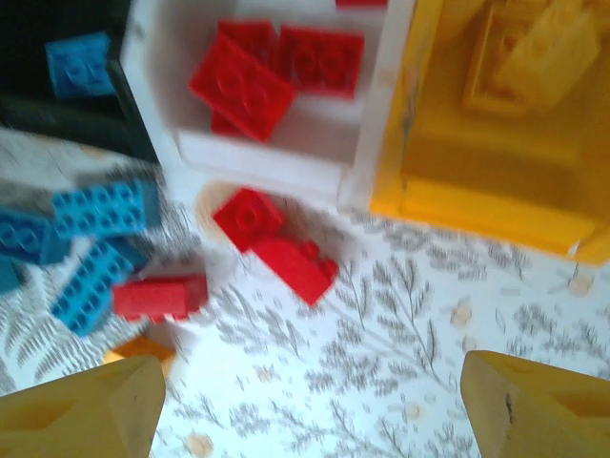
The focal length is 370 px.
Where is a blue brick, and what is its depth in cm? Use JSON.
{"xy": [124, 207], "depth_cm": 23.4}
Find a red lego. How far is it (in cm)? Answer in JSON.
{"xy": [320, 61], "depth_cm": 20.6}
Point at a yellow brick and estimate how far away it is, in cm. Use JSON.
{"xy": [547, 62], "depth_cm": 16.5}
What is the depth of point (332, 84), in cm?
20.9
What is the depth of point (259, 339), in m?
0.244
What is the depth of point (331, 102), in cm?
22.7
